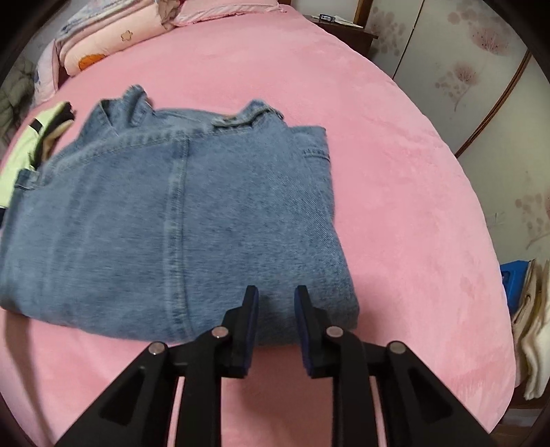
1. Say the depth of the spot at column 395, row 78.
91.5cm
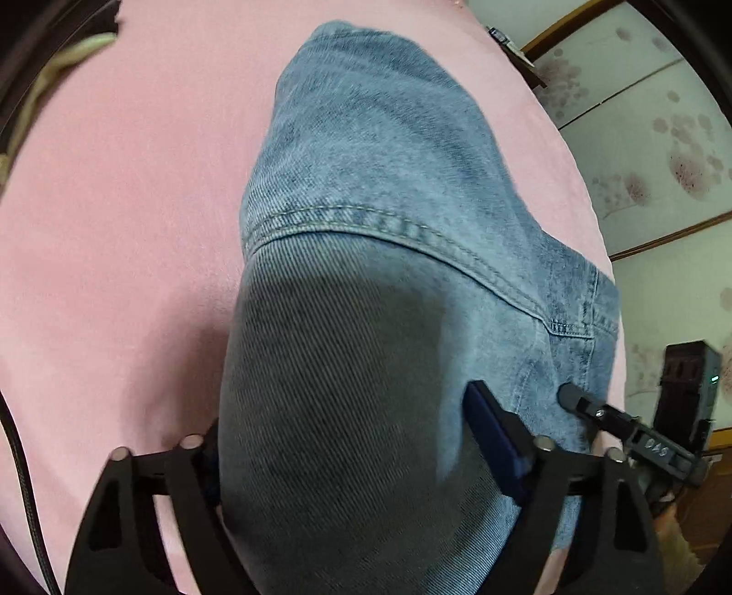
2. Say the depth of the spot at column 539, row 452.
6.1cm
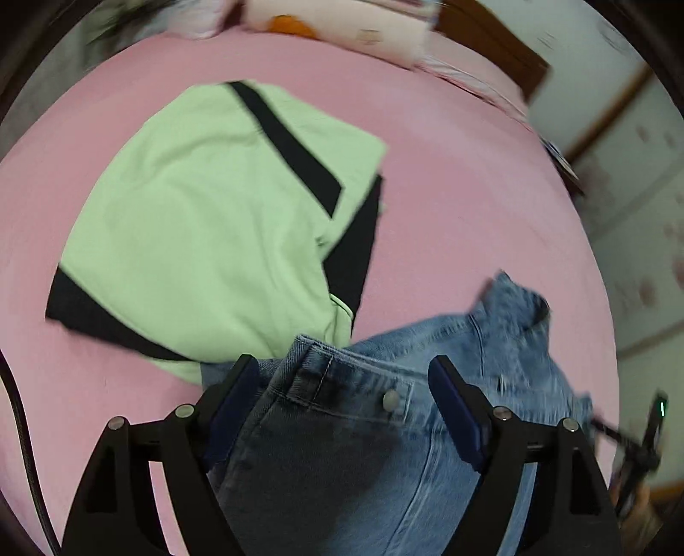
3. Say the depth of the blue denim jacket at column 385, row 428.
17.8cm
